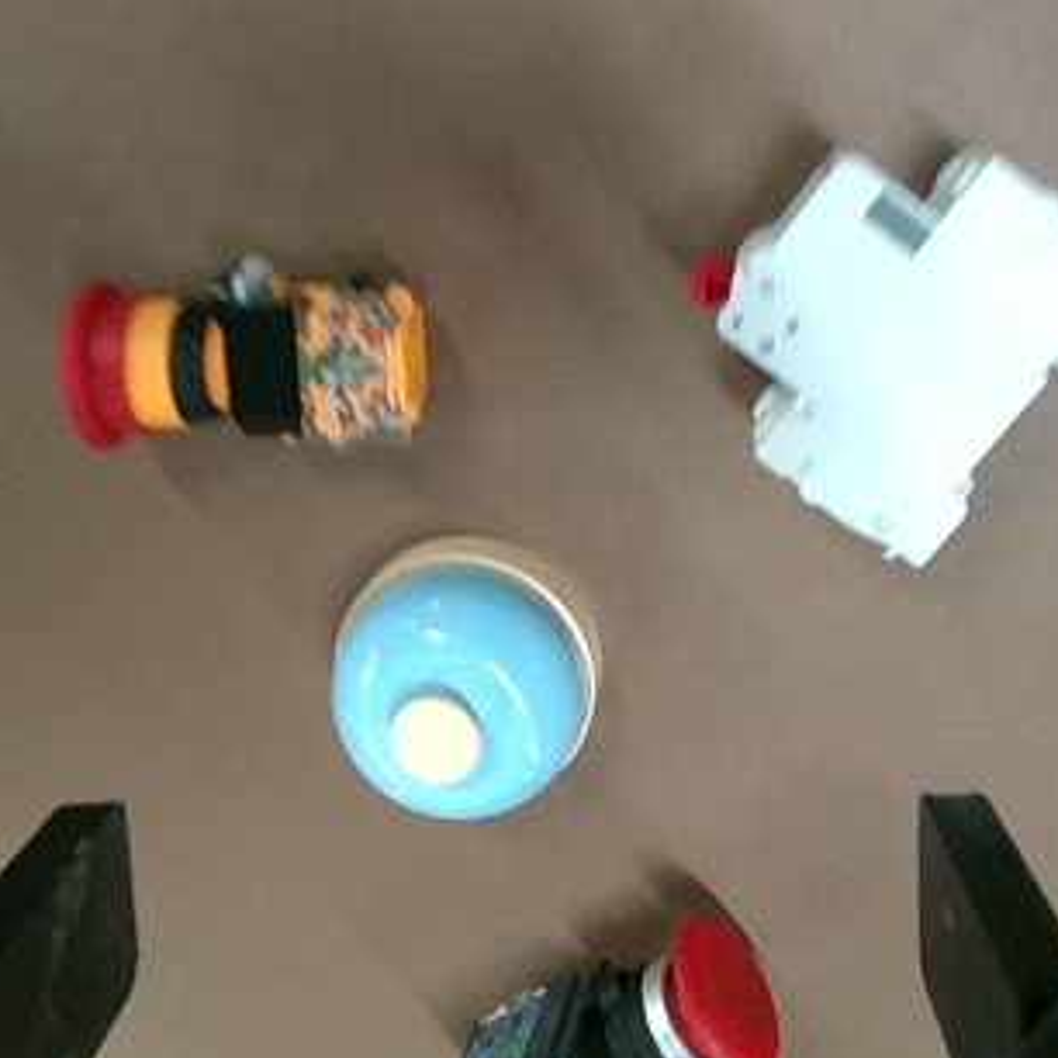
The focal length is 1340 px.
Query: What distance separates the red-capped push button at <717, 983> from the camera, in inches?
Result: Maybe 12.2 inches.
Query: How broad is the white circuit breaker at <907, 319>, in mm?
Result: My estimate is 77 millimeters.
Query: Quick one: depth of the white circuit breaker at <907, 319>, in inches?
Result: Its depth is about 10.6 inches.
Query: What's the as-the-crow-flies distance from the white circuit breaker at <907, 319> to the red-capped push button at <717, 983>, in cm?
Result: Approximately 16.4 centimeters.
